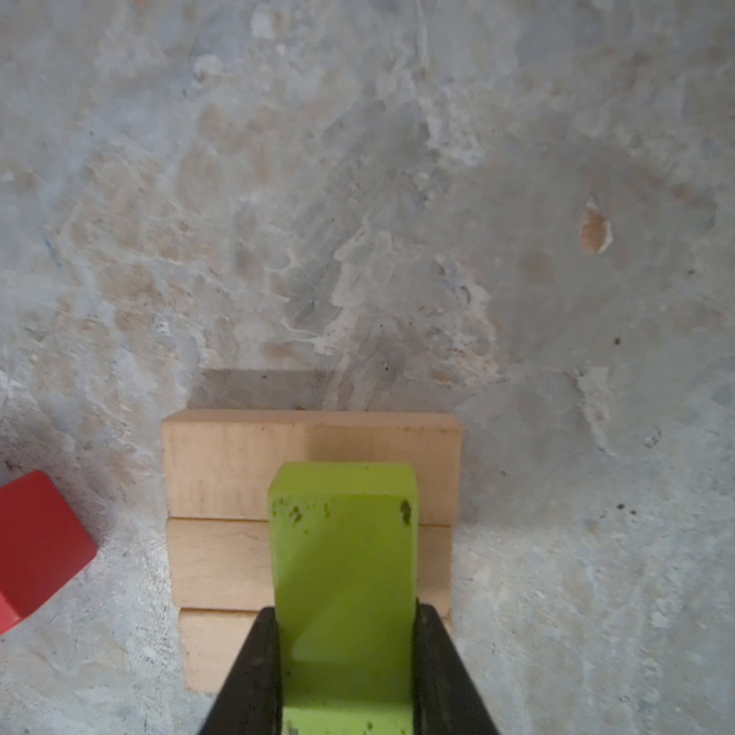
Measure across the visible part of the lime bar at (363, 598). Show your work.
Real size ≈ 2.9 cm
Opposite edges: (275, 598), (415, 598)
Apparent size = 415 - 275 = 140 px
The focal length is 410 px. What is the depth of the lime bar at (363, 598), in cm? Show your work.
Distance from the camera = focal length * real size / apparent size = 410 * 2.9 / 140 = 8.5 cm
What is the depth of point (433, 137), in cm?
10.1
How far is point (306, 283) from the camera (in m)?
0.109
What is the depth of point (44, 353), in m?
0.117
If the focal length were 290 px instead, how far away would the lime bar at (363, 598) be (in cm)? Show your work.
Distance from the camera = focal length * real size / apparent size = 290 * 2.9 / 140 = 6.0 cm
